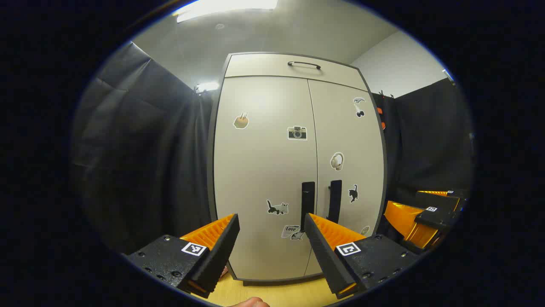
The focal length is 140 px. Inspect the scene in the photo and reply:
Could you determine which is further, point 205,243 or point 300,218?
point 300,218

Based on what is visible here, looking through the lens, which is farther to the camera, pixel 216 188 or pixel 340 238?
pixel 216 188

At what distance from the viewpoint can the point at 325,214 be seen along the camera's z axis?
0.313 meters

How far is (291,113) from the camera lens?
1.080 ft

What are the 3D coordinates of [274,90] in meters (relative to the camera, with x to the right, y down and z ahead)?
(0.007, -0.202, 0.334)

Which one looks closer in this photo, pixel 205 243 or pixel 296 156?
pixel 205 243

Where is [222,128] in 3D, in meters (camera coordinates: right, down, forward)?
(-0.122, -0.075, 0.313)

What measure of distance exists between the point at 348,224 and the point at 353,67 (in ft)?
2.232

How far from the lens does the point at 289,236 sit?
303 mm

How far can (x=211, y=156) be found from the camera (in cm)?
30.2

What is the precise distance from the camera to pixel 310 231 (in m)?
0.118

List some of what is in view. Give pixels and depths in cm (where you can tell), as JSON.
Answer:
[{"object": "bright ceiling light", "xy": [225, 6]}, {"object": "top drawer", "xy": [294, 66], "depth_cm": 35.0}]

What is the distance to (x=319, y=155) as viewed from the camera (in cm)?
32.2

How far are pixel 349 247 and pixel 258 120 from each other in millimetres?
321

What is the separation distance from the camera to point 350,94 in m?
0.344

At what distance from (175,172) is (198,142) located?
0.346 metres

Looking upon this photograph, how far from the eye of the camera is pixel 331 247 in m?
0.070

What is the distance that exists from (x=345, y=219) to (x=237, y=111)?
455 mm
